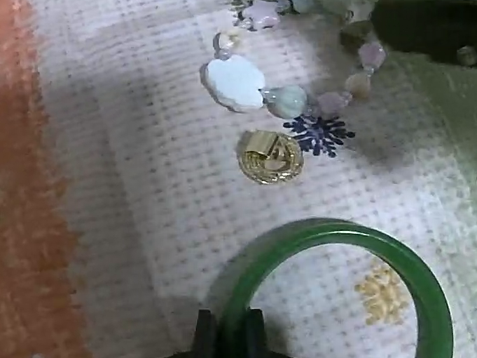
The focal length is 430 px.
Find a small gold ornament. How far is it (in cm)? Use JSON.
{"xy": [272, 162], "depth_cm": 13.8}
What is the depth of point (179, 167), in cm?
13.5
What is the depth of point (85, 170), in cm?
13.3
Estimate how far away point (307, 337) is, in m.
0.123
